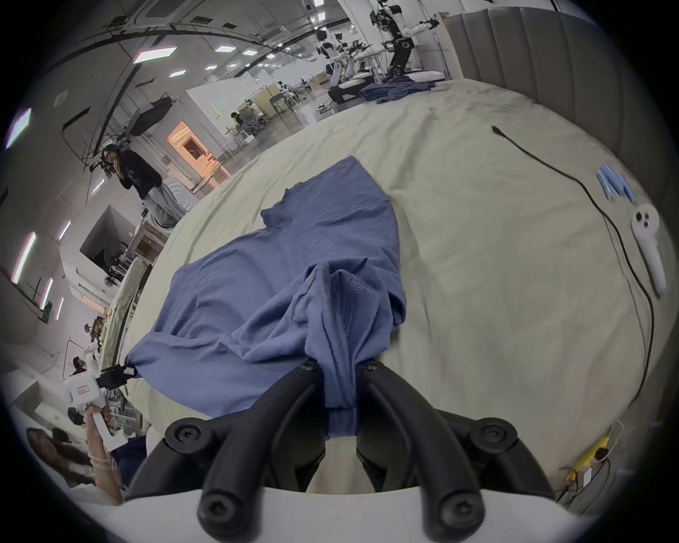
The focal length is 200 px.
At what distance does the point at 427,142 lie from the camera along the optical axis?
0.31 m

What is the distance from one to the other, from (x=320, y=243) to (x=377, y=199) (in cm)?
9.8

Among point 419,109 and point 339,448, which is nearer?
point 339,448

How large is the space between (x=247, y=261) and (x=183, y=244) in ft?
2.15

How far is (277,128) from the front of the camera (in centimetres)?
422.6

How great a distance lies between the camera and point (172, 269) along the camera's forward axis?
0.58 m

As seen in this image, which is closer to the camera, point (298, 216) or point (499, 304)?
point (499, 304)

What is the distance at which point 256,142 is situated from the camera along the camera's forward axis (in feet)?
14.33

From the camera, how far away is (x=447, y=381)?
0.431 feet

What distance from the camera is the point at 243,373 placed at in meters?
0.18

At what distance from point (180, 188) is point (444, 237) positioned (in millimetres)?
3457

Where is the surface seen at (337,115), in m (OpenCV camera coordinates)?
(-0.010, -0.695, 0.717)

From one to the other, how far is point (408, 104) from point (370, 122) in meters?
0.17

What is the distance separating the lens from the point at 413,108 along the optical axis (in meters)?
0.44

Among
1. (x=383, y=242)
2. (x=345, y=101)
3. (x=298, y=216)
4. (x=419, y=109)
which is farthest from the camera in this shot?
(x=345, y=101)

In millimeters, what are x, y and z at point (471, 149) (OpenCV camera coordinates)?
(228, -211, 255)

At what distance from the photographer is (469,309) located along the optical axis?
6.05 inches

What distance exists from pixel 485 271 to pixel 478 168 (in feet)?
0.59

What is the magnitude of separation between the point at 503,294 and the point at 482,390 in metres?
0.09

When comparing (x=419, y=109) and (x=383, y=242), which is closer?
(x=383, y=242)

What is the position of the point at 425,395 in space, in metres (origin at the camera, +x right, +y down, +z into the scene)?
(0.069, 0.099, 0.134)

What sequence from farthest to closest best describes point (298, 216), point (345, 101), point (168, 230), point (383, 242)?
point (345, 101) → point (168, 230) → point (298, 216) → point (383, 242)

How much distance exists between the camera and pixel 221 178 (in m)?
3.90
